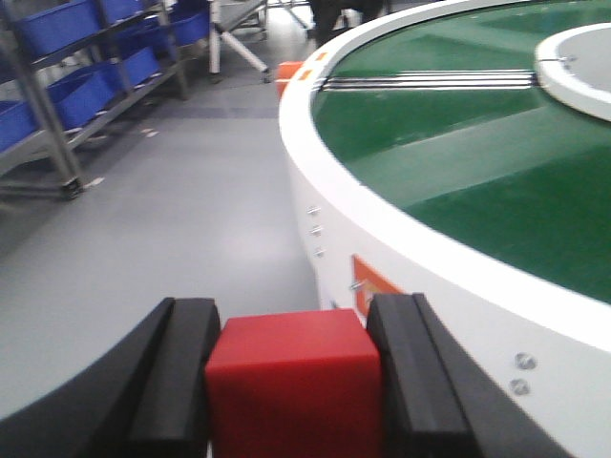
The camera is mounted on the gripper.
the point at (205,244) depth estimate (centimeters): 205.1
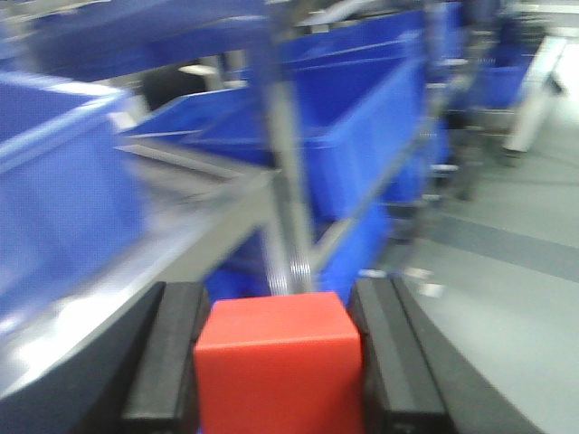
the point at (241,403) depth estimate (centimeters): 9.6
